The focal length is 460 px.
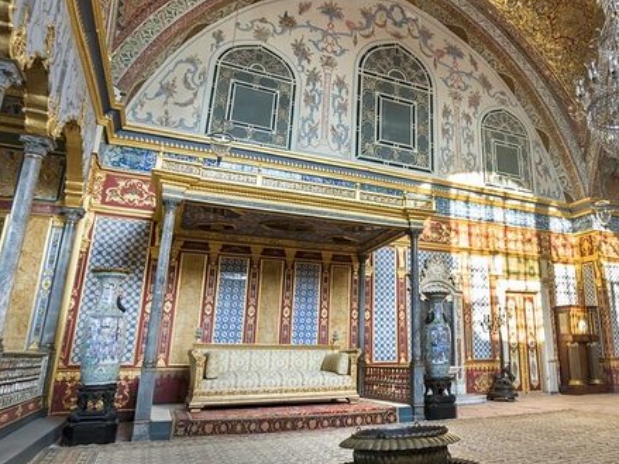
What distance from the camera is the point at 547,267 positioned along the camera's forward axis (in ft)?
36.5

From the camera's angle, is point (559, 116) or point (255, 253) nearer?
point (255, 253)

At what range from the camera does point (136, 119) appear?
8.80m

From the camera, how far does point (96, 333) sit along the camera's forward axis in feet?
20.4

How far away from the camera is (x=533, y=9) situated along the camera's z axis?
34.6ft

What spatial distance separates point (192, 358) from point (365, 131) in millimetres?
5809

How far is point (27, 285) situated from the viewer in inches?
296

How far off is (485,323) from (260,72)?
7.34 m

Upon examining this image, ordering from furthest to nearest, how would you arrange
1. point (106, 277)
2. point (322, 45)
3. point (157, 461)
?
point (322, 45) > point (106, 277) > point (157, 461)

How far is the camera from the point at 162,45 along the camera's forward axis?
893cm

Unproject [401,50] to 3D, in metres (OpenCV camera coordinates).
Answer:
(2.24, -4.42, 10.90)

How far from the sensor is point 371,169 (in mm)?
9807

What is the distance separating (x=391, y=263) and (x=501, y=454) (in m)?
5.49

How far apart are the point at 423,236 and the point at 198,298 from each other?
4830mm

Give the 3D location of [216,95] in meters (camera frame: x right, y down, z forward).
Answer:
(-1.77, -2.70, 9.32)

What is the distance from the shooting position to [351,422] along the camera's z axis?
679cm

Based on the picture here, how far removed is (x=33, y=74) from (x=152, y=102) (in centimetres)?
426

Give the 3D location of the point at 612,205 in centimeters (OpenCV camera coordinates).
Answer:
(818, -72, 1154)

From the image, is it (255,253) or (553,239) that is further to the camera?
(553,239)

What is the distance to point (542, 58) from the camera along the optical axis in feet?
36.8

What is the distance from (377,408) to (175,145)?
5789 mm

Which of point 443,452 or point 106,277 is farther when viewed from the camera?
point 106,277

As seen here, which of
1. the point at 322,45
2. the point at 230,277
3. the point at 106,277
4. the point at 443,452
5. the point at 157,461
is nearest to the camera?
the point at 443,452
